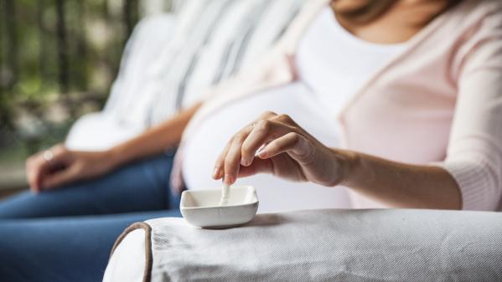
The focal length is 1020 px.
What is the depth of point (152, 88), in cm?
227.3
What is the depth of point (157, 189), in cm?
187.7
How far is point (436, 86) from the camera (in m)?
1.49
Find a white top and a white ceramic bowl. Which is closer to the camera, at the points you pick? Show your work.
White top: at (303, 104), depth: about 163.2 cm
White ceramic bowl: at (215, 212), depth: about 114.1 cm
Depths: 114.1 < 163.2
Answer: white ceramic bowl
